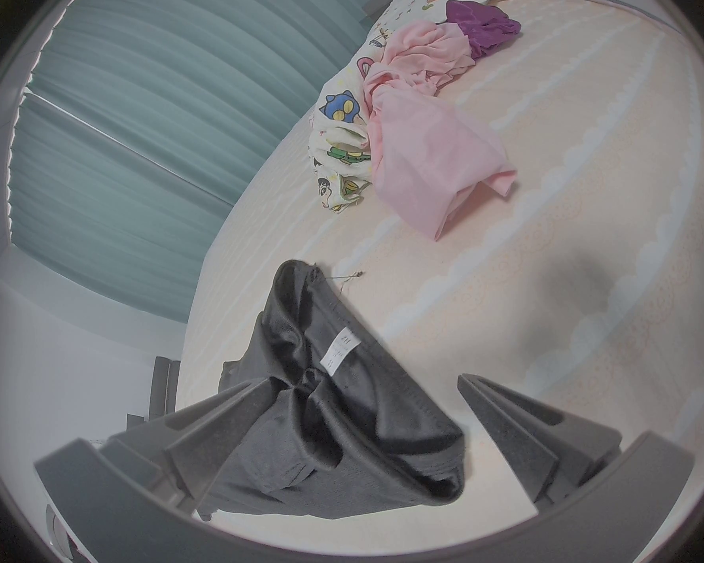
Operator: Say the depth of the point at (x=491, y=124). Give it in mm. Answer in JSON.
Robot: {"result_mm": 132}
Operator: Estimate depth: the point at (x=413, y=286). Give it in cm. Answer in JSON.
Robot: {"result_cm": 13.9}
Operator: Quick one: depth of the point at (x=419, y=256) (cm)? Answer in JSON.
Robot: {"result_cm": 14.4}
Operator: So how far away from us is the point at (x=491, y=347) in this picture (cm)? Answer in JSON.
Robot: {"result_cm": 9.3}
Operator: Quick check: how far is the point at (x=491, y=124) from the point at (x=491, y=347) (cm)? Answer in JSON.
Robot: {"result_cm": 18.8}
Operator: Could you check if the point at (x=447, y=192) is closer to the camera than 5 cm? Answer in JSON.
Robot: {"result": false}
